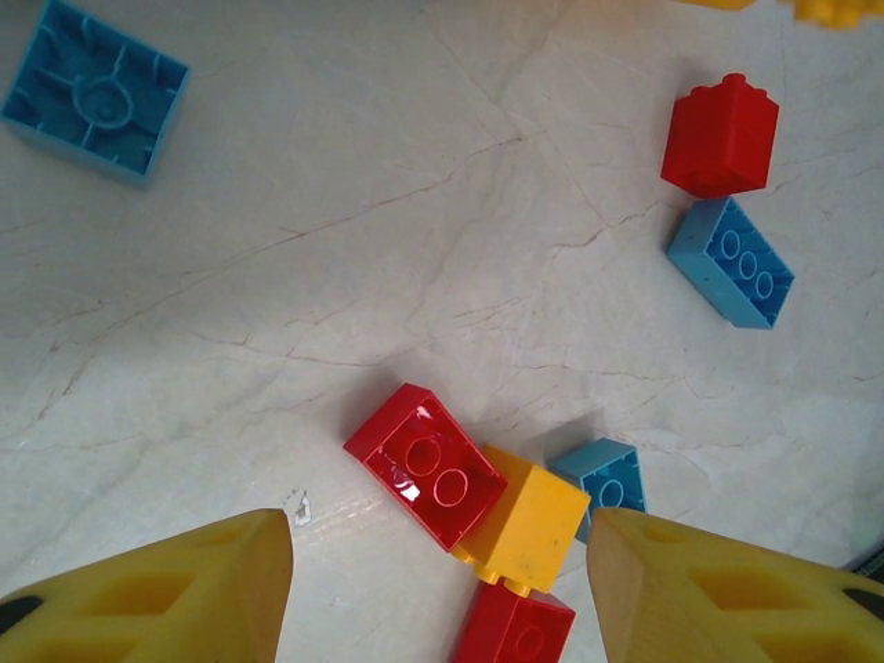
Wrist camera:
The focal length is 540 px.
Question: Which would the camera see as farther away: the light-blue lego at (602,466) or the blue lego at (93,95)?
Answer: The more distant is the light-blue lego.

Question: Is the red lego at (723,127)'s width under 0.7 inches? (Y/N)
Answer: N.

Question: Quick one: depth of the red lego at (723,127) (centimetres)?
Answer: Estimated at 22.8 centimetres.

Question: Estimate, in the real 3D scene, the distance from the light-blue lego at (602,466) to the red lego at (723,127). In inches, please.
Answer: About 6.0 inches, straight-line.

